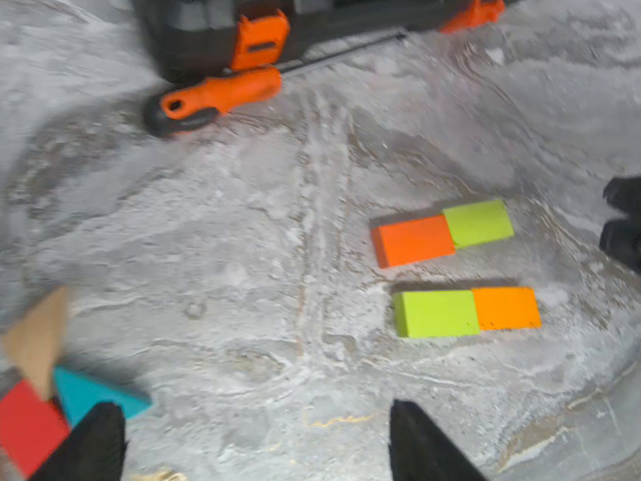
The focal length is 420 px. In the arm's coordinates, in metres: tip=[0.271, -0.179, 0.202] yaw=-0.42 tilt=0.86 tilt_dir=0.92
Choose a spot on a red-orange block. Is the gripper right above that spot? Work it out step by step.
Red-orange block: at (407, 242)
Spot straight below the gripper: (182, 384)
Gap right in the picture ≈ 0.158 m
Gap up in the picture ≈ 0.089 m
Picture right, in the arm's axes = (cos(yaw), sin(yaw)) = (cos(-0.42), sin(-0.42)) = (0.913, -0.408)
Picture up, in the arm's axes = (-sin(yaw), cos(yaw)) = (0.408, 0.913)
Move = gap right × picture right + gap up × picture up = 0.158 × (0.913, -0.408) + 0.089 × (0.408, 0.913) = (0.181, 0.017) m
New position = tip + move = (0.271, -0.179) + (0.181, 0.017) = (0.452, -0.162) m
Length of the move = √(0.181² + 0.017²) = 0.182 m
Lined up (within 0.02 m)? 0.182 ≥ 0.02, so no
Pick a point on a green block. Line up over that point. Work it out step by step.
Green block: at (432, 312)
Spot straight below the gripper: (182, 384)
Gap right in the picture ≈ 0.174 m
Gap up in the picture ≈ 0.043 m
Picture right, in the arm's axes = (cos(yaw), sin(yaw)) = (cos(-0.42), sin(-0.42)) = (0.913, -0.408)
Picture up, in the arm's axes = (-sin(yaw), cos(yaw)) = (0.408, 0.913)
Move = gap right × picture right + gap up × picture up = 0.174 × (0.913, -0.408) + 0.043 × (0.408, 0.913) = (0.176, -0.032) m
New position = tip + move = (0.271, -0.179) + (0.176, -0.032) = (0.447, -0.211) m
Length of the move = √(0.176² + (-0.032)²) = 0.179 m
Lined up already (within 0.02 m)? 0.179 ≥ 0.02, so no
